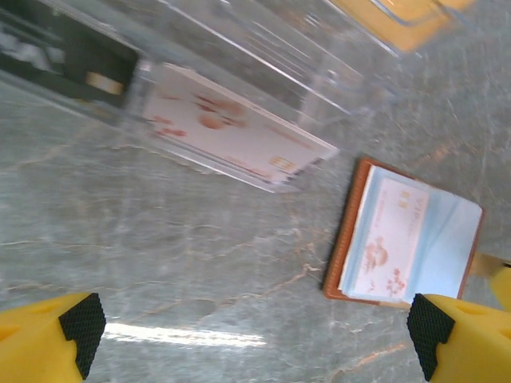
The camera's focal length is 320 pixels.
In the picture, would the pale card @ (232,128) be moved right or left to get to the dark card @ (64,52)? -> Left.
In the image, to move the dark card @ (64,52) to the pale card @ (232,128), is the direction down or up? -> Down.
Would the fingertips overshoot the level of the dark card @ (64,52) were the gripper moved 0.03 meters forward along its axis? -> No.
